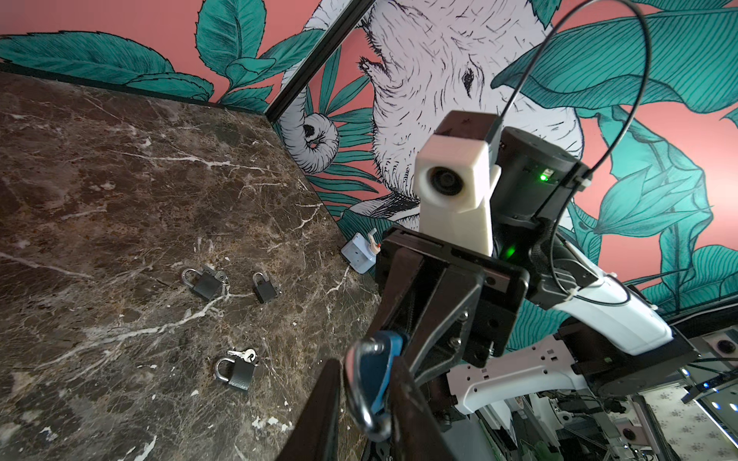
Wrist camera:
When the spot at pixel (210, 56) and the spot at pixel (546, 150) are compared by distance to the camera, the closer is the spot at pixel (546, 150).
In this image, the key near (244, 354) is behind the shackle near (359, 393) by roughly 11.3 inches.
The estimated distance from the key near (244, 354) to the spot at pixel (507, 203) is 14.9 inches.
